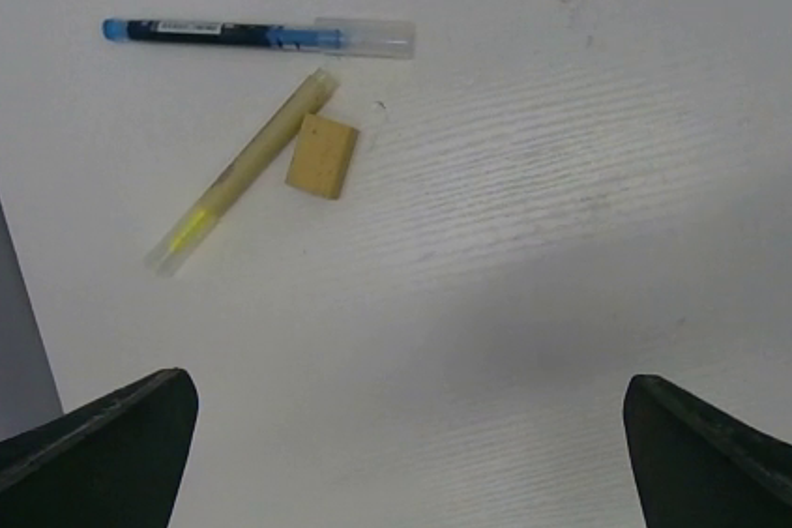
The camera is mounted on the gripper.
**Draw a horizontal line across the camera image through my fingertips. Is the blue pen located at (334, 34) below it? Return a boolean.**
False

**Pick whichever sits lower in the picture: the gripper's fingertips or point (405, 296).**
The gripper's fingertips

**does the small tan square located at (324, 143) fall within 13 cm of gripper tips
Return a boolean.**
False

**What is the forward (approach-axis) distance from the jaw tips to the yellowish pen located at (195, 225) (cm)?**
15.6

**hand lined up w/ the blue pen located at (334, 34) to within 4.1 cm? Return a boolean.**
False

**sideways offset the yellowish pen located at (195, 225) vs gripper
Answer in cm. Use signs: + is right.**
-10.5

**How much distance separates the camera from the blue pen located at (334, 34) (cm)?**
31.3

